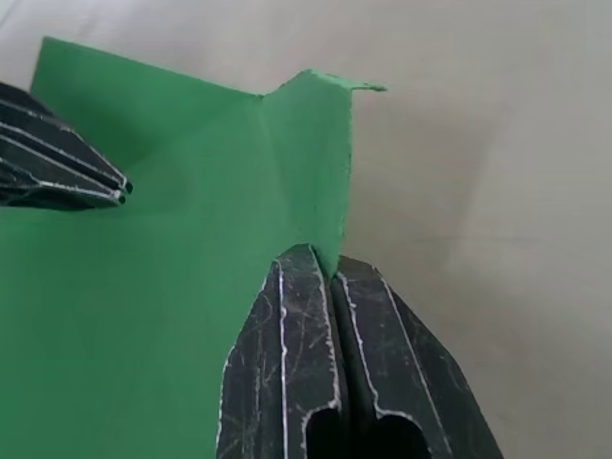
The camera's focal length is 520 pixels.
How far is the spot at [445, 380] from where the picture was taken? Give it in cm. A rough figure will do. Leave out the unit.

7

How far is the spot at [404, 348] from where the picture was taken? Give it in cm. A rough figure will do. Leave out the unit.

7

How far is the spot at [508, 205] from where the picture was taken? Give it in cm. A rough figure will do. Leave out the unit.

11

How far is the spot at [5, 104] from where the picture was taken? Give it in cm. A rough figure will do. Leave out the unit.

13

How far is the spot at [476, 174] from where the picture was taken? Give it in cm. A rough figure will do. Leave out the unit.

11

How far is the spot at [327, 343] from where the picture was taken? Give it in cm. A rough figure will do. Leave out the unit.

7

